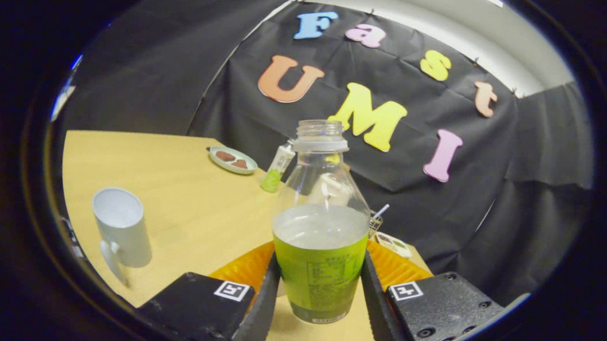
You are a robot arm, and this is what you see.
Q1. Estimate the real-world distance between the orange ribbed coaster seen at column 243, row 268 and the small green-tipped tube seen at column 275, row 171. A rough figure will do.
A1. 54 cm

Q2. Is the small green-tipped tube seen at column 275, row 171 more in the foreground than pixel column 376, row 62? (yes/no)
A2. yes

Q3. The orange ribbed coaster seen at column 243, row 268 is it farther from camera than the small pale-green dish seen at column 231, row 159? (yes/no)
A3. no

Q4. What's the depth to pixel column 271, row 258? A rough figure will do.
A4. 11 cm

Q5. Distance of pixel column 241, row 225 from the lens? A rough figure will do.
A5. 39 cm

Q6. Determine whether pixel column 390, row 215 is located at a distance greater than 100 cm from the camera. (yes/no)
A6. no

